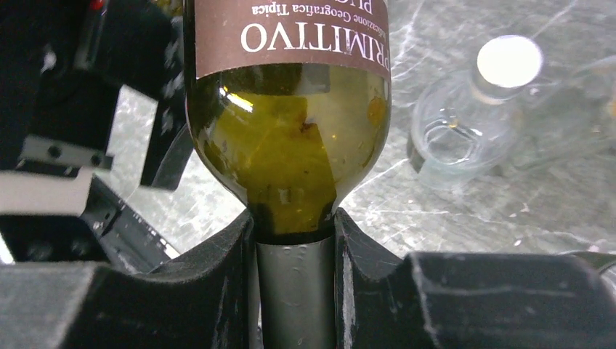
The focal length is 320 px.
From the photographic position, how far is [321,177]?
96mm

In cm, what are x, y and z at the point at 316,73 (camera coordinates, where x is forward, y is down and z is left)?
(8.4, -2.6, -0.1)

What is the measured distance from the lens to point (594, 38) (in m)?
0.38

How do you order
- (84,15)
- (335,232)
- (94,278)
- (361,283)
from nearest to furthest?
(94,278)
(361,283)
(335,232)
(84,15)

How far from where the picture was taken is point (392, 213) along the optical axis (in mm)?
403

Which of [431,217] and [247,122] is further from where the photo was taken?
[431,217]

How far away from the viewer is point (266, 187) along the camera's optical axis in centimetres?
9.8

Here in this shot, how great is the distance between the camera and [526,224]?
0.37 meters

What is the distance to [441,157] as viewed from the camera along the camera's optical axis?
278mm

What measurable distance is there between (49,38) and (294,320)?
15.1cm

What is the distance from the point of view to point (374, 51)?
9.3cm

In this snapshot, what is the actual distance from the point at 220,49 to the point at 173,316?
67mm

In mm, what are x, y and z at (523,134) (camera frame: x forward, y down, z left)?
(383, -47, -257)

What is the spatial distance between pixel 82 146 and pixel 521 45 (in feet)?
0.79

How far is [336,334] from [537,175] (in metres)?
0.37

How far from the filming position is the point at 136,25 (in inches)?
6.18

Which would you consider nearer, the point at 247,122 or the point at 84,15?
the point at 247,122
